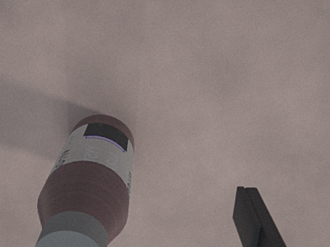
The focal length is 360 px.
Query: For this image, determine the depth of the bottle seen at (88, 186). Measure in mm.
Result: 167 mm
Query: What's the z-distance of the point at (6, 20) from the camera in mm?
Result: 216 mm
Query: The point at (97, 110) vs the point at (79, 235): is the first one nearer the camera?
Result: no
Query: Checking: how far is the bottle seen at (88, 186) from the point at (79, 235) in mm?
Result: 27 mm
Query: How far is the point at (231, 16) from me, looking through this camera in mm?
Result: 221 mm
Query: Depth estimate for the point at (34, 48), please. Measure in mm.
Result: 224 mm
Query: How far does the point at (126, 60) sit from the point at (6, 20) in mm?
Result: 77 mm
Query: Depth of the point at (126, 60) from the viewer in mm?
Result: 229 mm
